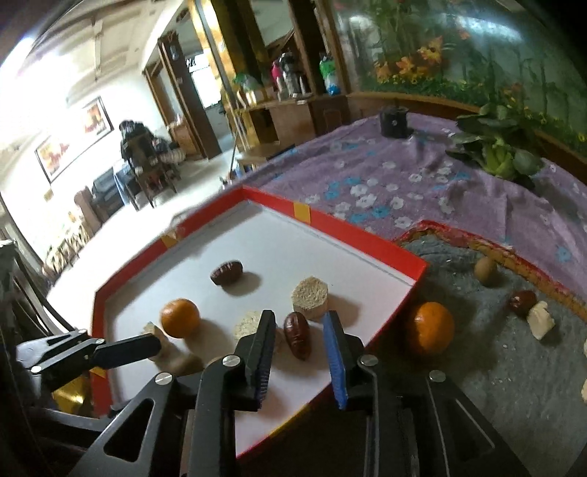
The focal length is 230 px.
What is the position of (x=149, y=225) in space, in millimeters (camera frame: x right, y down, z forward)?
(-1712, -420, 2218)

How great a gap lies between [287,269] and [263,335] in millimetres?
105

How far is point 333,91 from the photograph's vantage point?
112.8cm

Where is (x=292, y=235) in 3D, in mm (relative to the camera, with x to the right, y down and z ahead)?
(-3, -27, 233)

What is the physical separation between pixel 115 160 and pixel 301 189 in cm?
447.5

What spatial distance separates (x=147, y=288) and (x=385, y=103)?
1.394 m

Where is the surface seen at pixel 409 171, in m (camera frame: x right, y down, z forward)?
(0.165, -0.130, 0.281)

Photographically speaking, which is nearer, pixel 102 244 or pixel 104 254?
pixel 104 254

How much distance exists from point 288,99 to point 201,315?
1.649m

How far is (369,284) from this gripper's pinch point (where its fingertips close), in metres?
0.069

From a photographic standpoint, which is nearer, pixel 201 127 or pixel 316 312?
pixel 316 312

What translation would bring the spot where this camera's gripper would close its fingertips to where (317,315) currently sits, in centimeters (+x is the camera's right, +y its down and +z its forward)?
(1.4, 0.1, 2.2)

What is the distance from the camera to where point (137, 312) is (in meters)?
0.200

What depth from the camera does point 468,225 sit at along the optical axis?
0.188 metres

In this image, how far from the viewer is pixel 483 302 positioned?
124 mm

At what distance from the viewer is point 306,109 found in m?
1.216

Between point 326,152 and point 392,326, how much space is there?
0.346m

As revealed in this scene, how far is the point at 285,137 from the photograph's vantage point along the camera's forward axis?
60.73 inches

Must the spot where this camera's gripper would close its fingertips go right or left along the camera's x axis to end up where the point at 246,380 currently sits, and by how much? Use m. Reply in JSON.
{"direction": "left", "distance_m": 0.019}

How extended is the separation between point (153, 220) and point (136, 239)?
32.2cm

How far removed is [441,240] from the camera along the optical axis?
17.4cm

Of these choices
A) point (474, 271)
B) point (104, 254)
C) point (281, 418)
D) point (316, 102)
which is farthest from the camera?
point (104, 254)

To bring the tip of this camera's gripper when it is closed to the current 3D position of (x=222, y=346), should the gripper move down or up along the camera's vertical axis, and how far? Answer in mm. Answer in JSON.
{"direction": "down", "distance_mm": 26}

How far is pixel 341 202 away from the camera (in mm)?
264

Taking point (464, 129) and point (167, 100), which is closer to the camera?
point (464, 129)

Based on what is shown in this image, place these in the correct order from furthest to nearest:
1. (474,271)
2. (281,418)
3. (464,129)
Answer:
(464,129) > (474,271) > (281,418)

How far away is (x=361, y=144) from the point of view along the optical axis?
38.2 cm
